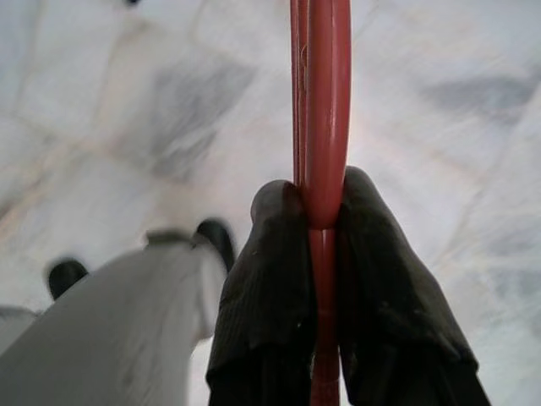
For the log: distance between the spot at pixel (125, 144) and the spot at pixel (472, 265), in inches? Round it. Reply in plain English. The estimated distance from the spot at pixel (472, 265) to the spot at pixel (125, 144) is 27 in.
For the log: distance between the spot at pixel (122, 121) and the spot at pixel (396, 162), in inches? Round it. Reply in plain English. The estimated distance from the spot at pixel (396, 162) to the spot at pixel (122, 121) is 20 in.
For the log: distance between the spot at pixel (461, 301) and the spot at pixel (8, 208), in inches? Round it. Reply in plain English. The estimated distance from the spot at pixel (8, 208) to the spot at pixel (461, 301) is 34 in.
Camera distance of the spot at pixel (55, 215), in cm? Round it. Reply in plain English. Along the camera's viewing axis, the spot at pixel (55, 215) is 63 cm out.
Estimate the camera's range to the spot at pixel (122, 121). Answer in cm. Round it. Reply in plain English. From the viewpoint of this photo, the spot at pixel (122, 121) is 62 cm away.
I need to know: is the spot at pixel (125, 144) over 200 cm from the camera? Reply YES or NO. NO
